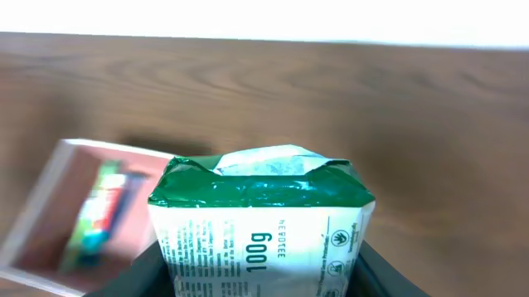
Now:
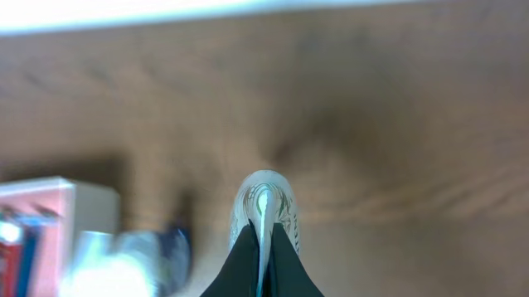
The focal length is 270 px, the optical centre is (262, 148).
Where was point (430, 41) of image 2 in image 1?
[490, 86]
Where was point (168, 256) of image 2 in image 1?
hidden
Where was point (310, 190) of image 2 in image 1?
hidden
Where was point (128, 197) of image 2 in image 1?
hidden
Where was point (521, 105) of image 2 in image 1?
out of view
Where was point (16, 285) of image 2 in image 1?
[109, 220]
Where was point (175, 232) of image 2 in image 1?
hidden
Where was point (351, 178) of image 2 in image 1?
[396, 192]
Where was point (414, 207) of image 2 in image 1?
[455, 229]
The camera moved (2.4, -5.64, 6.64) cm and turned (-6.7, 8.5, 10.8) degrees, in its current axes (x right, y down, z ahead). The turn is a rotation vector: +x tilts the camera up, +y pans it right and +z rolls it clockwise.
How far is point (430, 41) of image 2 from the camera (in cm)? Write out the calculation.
Same point in image 1: (490, 86)
Lens distortion: small
Without the rotation = (490, 86) rotated by (6.7, -8.5, -10.8) degrees = (419, 24)
Shift in y = 24 − 41 = -17 px
Pixels from centre = 24 − 148 = -124 px
Depth = (focal length × move down − pixels from centre × move ahead) / shift = (270 × (-5.64) − (-124) × 6.64) / (-17) = (-1522.8 − (-823.36)) / (-17) = -699.44 / (-17) = 41.1 cm
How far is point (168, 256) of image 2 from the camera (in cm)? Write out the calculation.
Same point in image 1: hidden, so can't triangulate
Depth by eye ≈ 29.0 cm
